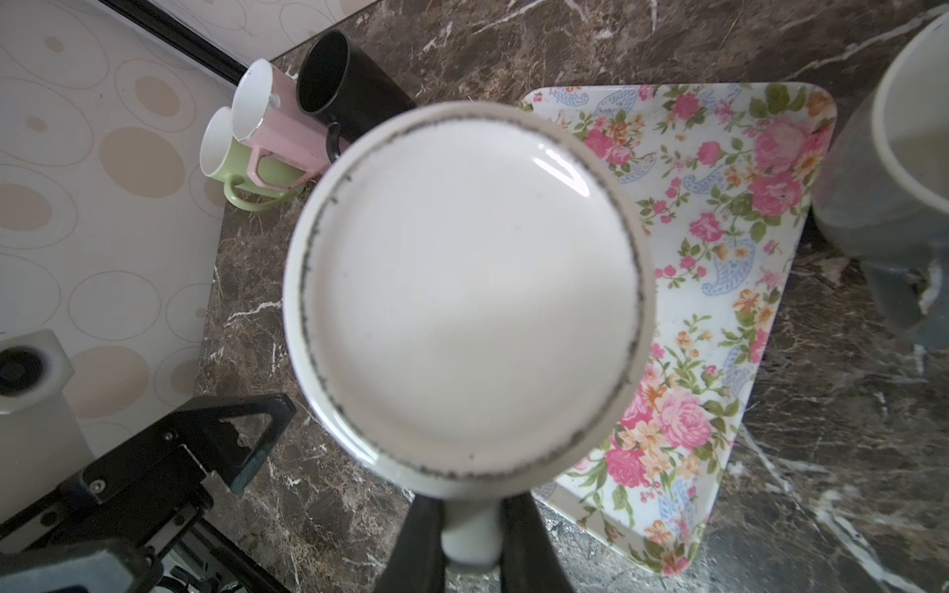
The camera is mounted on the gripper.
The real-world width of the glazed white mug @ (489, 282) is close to 7.3 cm.
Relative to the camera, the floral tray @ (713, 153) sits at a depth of 22.9 cm.
